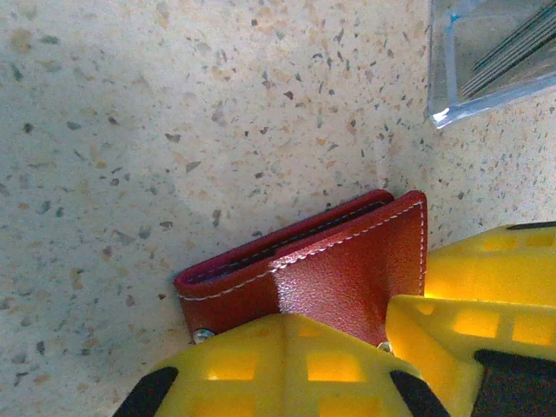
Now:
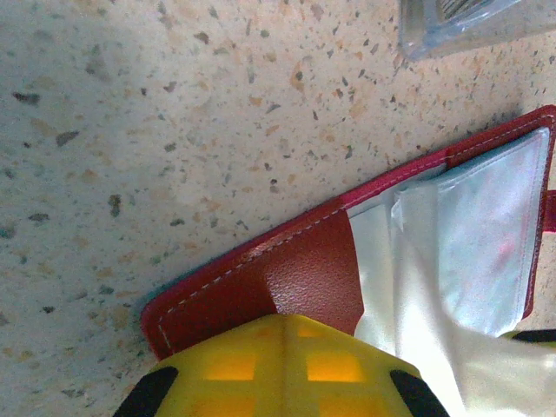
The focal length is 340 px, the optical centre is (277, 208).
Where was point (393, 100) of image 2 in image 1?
[421, 142]
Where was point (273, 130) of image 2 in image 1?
[331, 164]
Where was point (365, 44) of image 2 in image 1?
[402, 99]
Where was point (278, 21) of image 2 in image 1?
[341, 82]
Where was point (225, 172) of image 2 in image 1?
[294, 195]
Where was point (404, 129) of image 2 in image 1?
[430, 166]
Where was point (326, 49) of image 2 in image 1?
[373, 103]
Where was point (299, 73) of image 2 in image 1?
[353, 121]
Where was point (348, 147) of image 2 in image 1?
[386, 179]
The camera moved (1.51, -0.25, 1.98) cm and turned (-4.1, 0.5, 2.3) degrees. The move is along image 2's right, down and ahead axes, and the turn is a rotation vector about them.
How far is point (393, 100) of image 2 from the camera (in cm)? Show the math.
In image 1: (421, 142)
Lens distortion: small
With the camera's turn undone = (421, 142) rotated by (4.1, -0.5, -2.3) degrees = (417, 111)
Shift in x = 417 - 393 = 24 px
Pixels from centre = 417 - 277 = 140 px
Depth = (focal length × move right - pixels from centre × move ahead) / shift = (340 × 1.51 - 140 × 1.98) / 24 = (513.4 - 277.2) / 24 = 236.2 / 24 = 9.8 cm
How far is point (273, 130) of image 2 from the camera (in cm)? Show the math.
In image 1: (331, 164)
Lens distortion: small
With the camera's turn undone = (331, 164) rotated by (4.1, -0.5, -2.3) degrees = (326, 137)
Shift in x = 326 - 273 = 53 px
Pixels from centre = 326 - 277 = 49 px
Depth = (focal length × move right - pixels from centre × move ahead) / shift = (340 × 1.51 - 49 × 1.98) / 53 = (513.4 - 97.02) / 53 = 416.38 / 53 = 7.9 cm
